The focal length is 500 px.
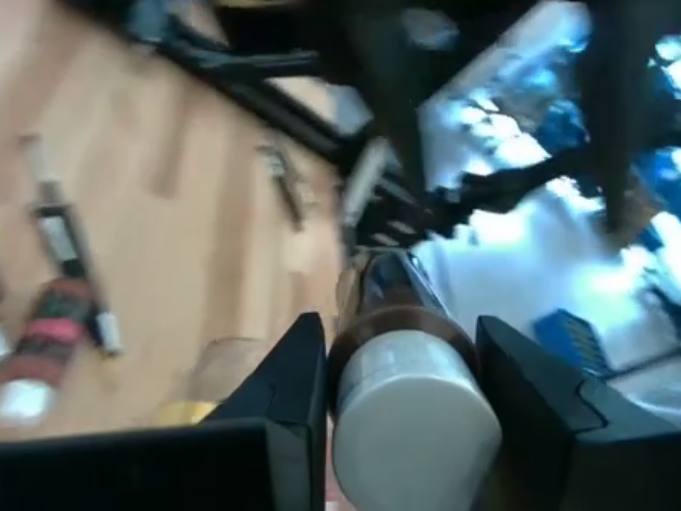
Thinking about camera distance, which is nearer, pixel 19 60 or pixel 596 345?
pixel 19 60

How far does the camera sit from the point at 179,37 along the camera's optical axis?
620 millimetres

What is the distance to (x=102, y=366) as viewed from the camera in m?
0.38

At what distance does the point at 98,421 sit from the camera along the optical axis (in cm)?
35.9

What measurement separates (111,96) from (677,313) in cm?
547.2

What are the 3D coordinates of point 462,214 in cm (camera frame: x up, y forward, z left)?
(7.3, 87.2, -21.9)

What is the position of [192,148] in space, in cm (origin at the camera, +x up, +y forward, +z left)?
(12.1, 56.9, 16.7)

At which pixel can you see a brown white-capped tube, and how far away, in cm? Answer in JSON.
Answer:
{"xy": [399, 382], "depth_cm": 7.3}

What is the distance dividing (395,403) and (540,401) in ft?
0.07

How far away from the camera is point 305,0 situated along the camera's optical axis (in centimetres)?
13.9

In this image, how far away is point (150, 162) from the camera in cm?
51.5

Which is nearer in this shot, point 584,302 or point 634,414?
point 634,414

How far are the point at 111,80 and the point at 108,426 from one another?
0.36 metres

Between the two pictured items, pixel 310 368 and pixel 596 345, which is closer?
pixel 310 368

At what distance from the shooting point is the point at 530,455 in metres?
0.08

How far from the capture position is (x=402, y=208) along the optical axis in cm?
84.5

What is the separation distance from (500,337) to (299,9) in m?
0.11

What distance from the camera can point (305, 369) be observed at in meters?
0.08
